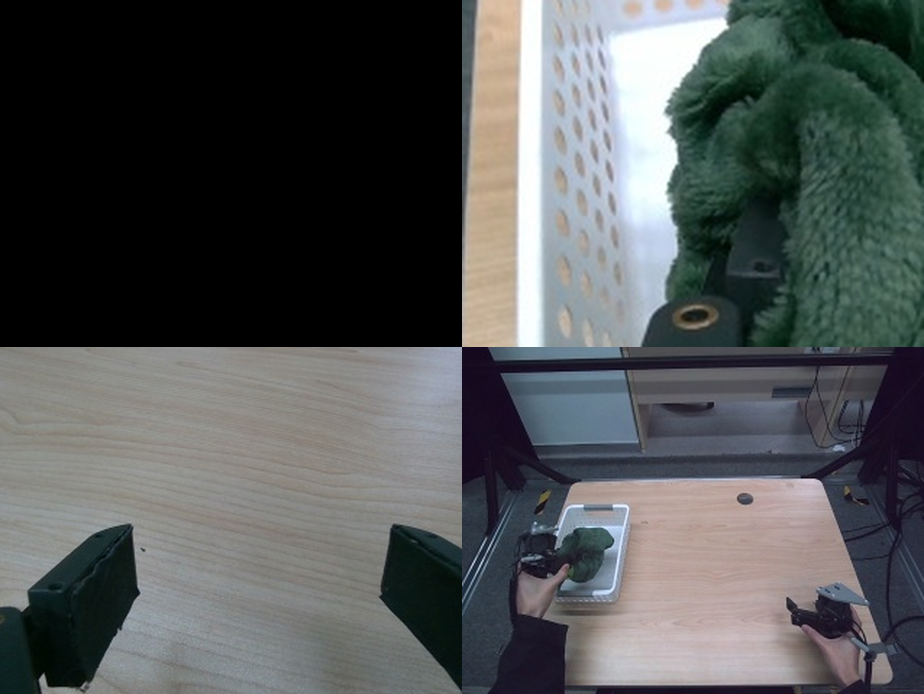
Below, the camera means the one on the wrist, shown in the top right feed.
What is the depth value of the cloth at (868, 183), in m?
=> Around 0.068 metres.
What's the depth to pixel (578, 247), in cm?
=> Around 17.5 centimetres.
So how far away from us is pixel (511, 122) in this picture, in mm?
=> Around 266 millimetres.
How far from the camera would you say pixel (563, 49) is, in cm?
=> Around 20.4 centimetres.
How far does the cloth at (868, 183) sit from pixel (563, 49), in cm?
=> Around 15.7 centimetres.
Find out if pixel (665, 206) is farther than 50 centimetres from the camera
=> No.
